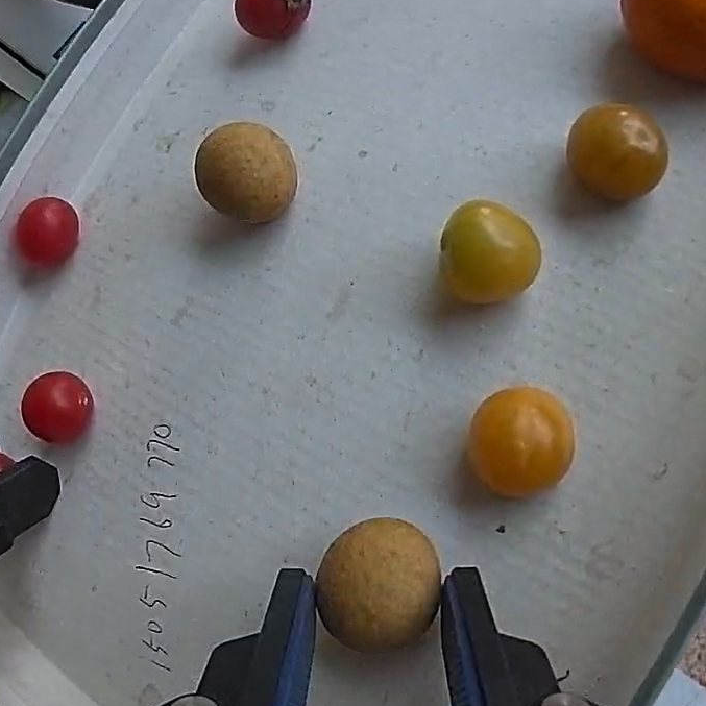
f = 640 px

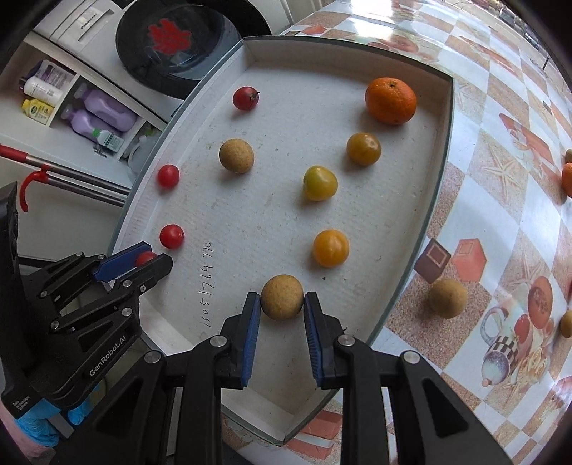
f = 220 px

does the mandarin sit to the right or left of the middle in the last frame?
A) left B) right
B
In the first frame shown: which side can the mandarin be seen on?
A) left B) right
B
